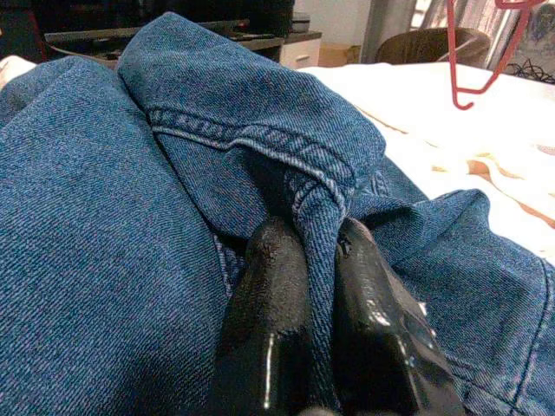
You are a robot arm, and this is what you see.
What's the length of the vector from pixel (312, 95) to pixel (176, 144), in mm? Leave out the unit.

49

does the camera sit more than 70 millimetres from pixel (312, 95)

yes

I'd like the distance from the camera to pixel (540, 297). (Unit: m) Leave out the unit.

0.102

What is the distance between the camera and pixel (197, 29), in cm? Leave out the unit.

15.2

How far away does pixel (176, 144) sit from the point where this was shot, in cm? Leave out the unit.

11.7

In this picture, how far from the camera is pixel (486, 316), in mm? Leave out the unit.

102

